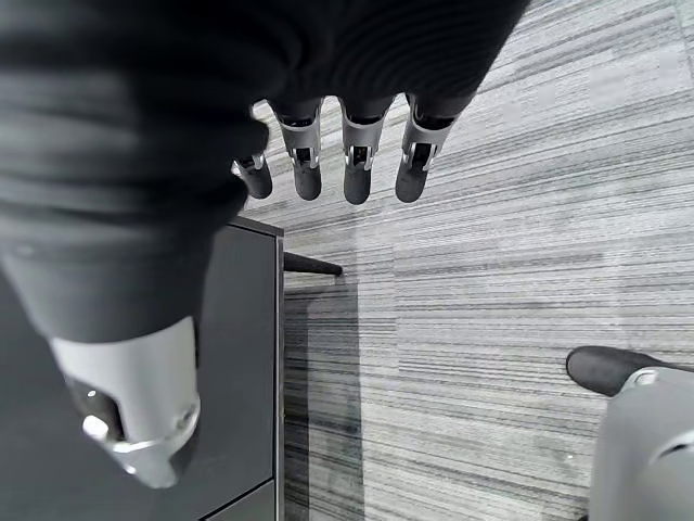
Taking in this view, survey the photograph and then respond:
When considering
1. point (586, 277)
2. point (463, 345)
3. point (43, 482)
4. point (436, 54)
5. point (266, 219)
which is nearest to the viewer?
point (436, 54)

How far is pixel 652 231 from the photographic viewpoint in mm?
493

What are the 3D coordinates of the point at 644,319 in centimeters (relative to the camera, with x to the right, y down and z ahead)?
(44.8, 5.9, 48.9)

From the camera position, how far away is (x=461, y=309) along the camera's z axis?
2.054 ft

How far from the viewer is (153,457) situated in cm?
8.5

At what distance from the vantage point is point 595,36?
21.79 inches

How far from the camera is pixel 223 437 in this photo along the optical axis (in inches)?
17.99

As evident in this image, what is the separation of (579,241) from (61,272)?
0.652 meters

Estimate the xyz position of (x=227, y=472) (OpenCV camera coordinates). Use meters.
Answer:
(-0.138, 0.259, 0.458)

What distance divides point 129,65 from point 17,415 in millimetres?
369

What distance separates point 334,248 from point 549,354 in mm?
458

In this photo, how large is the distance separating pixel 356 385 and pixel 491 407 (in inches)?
10.29

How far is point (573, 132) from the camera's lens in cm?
55.9

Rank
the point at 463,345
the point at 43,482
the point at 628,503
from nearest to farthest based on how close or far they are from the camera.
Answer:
the point at 628,503 < the point at 43,482 < the point at 463,345

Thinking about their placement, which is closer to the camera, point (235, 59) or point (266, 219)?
point (235, 59)

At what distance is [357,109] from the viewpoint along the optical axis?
104 millimetres

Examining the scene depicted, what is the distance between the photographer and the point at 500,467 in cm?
56.1

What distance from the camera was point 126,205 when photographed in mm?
61

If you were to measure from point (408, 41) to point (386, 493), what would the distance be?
0.760 m

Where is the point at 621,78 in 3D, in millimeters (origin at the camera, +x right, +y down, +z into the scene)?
(454, -311, 530)

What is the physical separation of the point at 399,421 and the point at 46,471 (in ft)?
1.759

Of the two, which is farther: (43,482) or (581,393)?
(581,393)
